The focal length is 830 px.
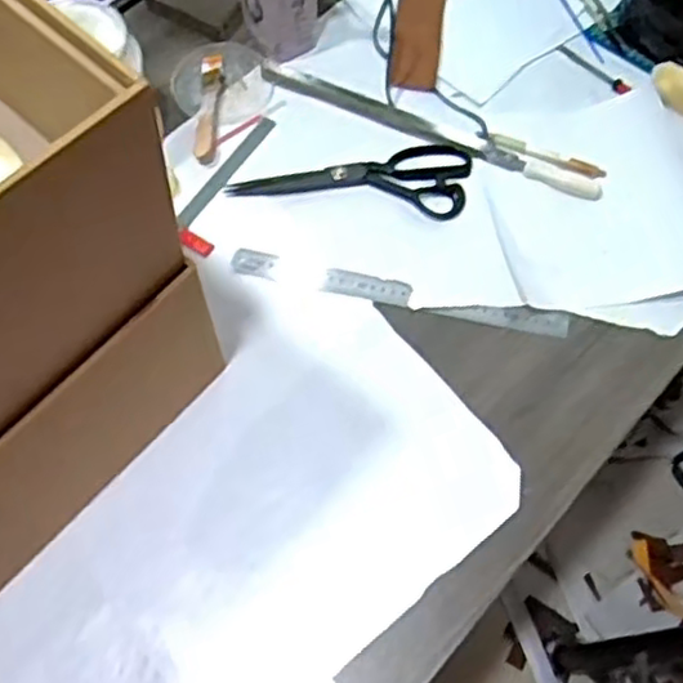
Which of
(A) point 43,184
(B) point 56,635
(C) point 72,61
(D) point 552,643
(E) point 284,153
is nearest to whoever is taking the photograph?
(C) point 72,61

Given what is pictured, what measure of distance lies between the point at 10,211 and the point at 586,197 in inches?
20.83

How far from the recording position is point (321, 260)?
779 mm

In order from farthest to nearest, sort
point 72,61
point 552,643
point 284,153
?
point 552,643
point 284,153
point 72,61

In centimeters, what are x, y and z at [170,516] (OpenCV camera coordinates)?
(-13.9, 14.2, 69.1)

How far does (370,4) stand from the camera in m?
0.88

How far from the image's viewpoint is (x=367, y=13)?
0.88 meters

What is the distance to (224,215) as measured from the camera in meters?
0.80

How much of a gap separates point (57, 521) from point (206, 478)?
0.400 ft

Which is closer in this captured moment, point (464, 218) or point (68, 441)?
point (68, 441)

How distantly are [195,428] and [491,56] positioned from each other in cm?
49.4

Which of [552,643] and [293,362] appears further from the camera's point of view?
[552,643]

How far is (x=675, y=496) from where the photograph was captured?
1.36 metres

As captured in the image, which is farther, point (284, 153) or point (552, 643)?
point (552, 643)

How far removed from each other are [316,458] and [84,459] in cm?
18.9

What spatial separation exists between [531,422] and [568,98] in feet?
1.14

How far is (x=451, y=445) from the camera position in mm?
704

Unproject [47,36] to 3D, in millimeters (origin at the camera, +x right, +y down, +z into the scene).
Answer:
(-153, -158, 435)

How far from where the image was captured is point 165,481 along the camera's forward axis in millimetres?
701

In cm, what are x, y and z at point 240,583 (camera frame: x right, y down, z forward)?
(-8.1, 19.3, 68.0)

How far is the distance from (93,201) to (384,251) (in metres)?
0.34

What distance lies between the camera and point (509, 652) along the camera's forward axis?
126.1 centimetres

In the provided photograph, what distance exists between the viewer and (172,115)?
2.809 ft
